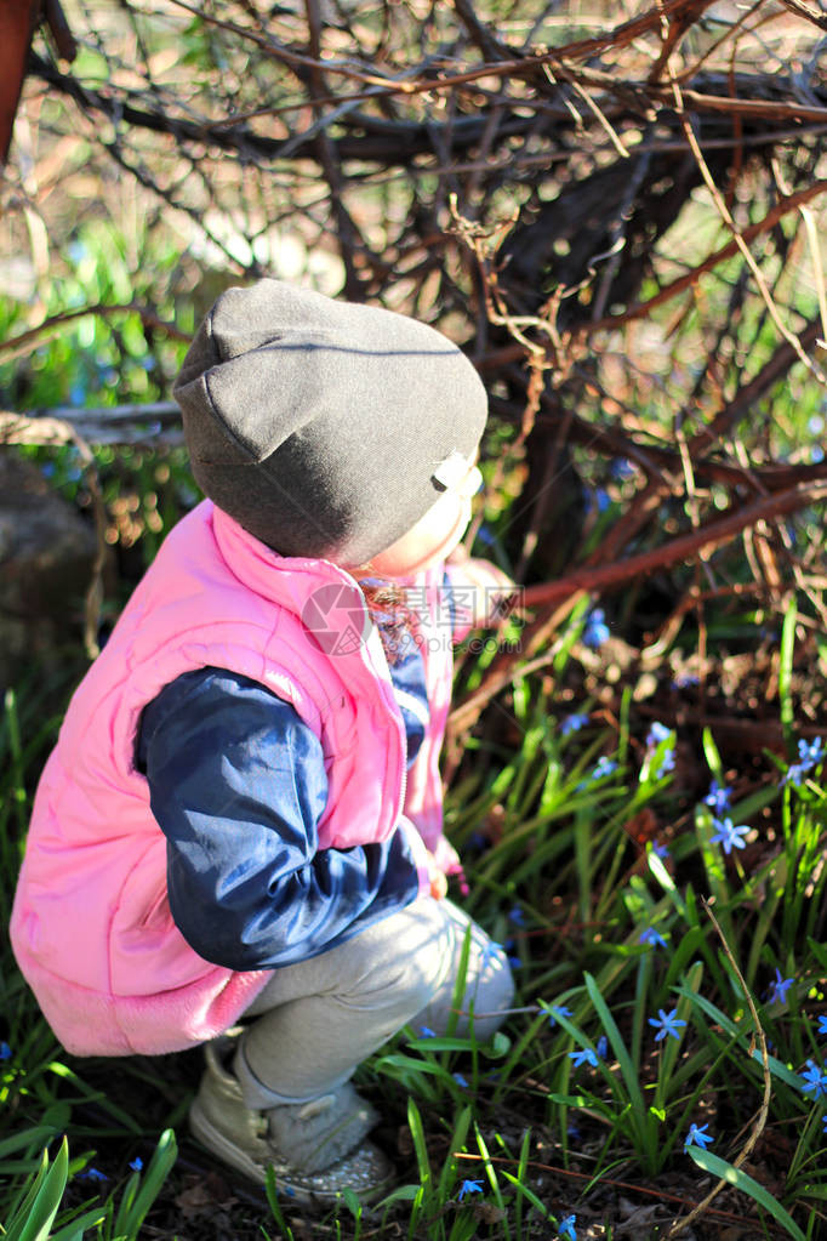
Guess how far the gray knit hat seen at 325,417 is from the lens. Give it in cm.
Approximately 98.9 cm

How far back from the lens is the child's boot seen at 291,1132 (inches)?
Approximately 45.7 in

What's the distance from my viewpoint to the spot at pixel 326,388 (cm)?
Approximately 98.6 cm

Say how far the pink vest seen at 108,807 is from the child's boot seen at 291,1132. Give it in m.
Approximately 0.277 m

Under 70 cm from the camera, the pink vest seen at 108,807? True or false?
False

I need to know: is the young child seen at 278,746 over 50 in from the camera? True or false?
False

